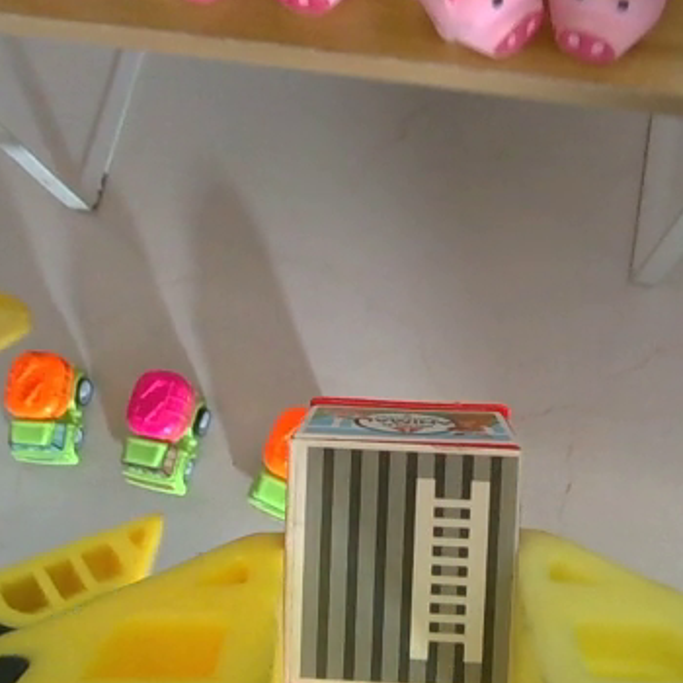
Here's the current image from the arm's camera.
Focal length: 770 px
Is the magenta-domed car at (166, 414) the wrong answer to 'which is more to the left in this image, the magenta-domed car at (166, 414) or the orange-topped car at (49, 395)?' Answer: Yes
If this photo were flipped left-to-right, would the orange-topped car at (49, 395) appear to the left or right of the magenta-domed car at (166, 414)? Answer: Right
